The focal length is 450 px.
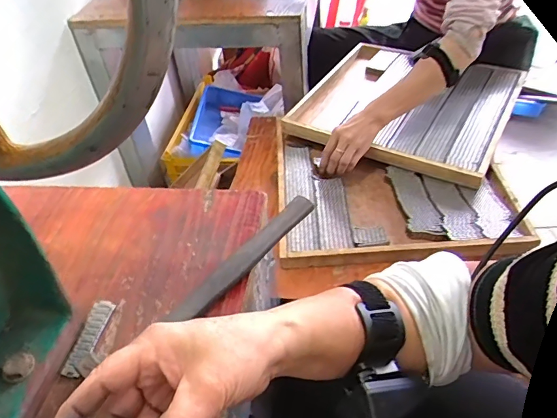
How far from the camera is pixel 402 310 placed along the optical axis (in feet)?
1.12

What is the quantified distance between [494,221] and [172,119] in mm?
1225

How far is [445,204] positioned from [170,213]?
0.49 meters

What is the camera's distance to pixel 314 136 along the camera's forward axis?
3.050ft

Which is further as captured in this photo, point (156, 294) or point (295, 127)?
point (295, 127)

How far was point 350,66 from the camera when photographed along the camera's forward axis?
115.1cm

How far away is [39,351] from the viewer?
0.38 meters

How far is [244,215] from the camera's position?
1.695 ft

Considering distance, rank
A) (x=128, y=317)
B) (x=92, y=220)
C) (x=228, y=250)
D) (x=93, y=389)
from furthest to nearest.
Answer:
(x=92, y=220) > (x=228, y=250) > (x=128, y=317) > (x=93, y=389)

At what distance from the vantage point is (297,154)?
3.026 ft

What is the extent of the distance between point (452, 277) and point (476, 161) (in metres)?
0.48

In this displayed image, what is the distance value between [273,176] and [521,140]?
1323 millimetres

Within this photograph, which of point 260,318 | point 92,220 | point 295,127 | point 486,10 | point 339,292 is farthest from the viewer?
point 295,127

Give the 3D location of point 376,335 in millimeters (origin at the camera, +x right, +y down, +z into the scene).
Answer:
(69, 89, 319)

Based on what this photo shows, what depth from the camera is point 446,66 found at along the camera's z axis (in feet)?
2.70

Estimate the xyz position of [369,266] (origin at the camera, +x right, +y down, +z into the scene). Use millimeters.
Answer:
(145, 93, 728)

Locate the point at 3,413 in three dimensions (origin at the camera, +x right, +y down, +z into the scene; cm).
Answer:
(-21.0, 15.6, 34.7)

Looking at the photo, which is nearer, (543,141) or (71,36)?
(71,36)

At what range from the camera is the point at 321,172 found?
858 millimetres

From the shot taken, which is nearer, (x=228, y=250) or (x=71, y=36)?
(x=228, y=250)

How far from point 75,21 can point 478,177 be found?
873 mm

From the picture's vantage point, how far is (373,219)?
2.597 feet

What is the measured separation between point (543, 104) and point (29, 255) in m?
1.98
